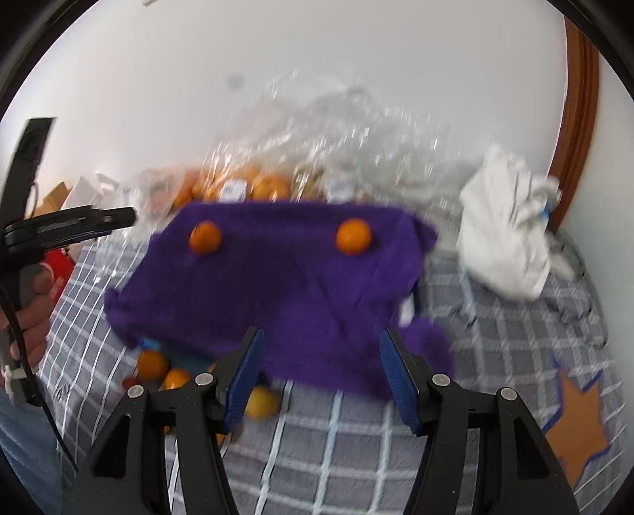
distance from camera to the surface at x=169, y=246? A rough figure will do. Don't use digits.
Two hundred ninety millimetres.
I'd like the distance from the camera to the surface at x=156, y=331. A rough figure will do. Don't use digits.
One hundred ninety-three millimetres.
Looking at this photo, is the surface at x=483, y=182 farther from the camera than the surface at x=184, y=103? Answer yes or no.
No.
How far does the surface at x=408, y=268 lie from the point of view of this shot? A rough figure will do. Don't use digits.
Two hundred twenty-nine millimetres.
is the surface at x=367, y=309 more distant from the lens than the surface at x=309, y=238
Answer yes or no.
No.
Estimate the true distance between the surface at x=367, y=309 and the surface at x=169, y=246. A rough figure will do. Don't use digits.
Two hundred seventy-one millimetres.
